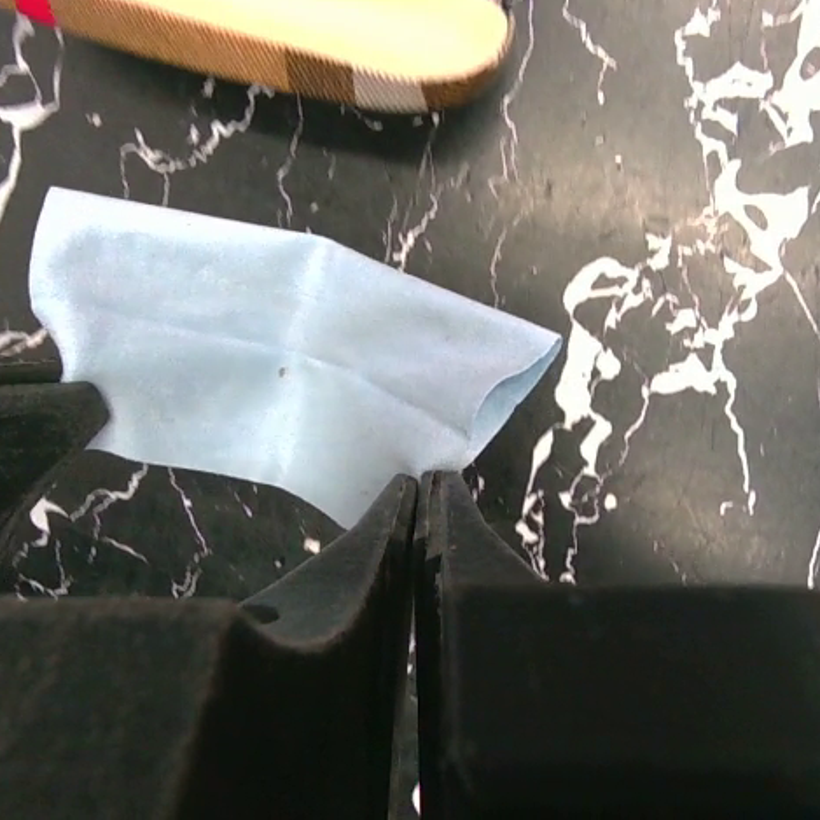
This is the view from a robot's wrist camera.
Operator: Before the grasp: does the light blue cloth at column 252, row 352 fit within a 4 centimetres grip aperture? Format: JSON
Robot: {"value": false}
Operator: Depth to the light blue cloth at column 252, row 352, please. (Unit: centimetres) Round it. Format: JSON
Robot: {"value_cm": 17}
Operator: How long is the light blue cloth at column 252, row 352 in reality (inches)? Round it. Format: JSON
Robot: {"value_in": 4}
